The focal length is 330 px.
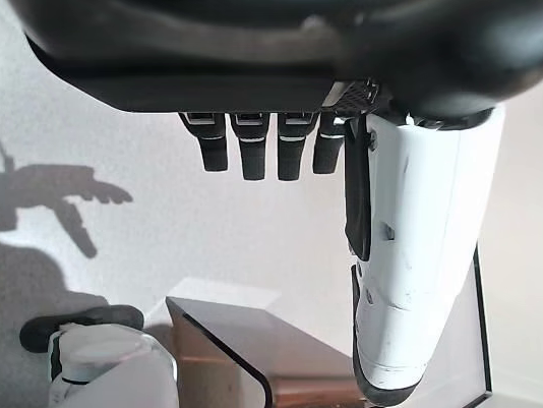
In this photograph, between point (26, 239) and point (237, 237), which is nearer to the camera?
point (26, 239)

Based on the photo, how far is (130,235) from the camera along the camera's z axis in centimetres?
65.9

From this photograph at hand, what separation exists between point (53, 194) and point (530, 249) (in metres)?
1.629

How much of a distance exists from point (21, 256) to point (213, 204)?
0.369m

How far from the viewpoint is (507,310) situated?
1.445 m

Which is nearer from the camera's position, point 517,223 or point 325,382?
point 325,382

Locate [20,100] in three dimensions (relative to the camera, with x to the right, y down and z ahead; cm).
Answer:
(-43.2, -17.9, 56.9)

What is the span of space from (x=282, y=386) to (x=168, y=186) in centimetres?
46.9

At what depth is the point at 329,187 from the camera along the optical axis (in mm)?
1042

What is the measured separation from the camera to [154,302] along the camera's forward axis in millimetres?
672

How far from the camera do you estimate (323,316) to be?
3.185 ft

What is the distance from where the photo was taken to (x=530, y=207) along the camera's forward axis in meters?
1.294

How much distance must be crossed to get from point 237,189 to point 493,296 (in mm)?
1341

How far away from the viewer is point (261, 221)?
866 mm

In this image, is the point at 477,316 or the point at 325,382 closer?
the point at 325,382

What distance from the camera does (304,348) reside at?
585mm

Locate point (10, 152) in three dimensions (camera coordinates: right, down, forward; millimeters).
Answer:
(-437, -87, 554)

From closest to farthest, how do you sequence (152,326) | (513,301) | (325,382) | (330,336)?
(325,382)
(152,326)
(330,336)
(513,301)

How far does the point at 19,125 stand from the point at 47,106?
57 millimetres

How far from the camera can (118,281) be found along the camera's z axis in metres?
0.637

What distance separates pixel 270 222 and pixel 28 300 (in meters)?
0.531

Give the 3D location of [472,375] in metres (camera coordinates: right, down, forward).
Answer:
(0.906, 0.776, 1.489)

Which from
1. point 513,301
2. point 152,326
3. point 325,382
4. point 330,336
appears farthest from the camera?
point 513,301
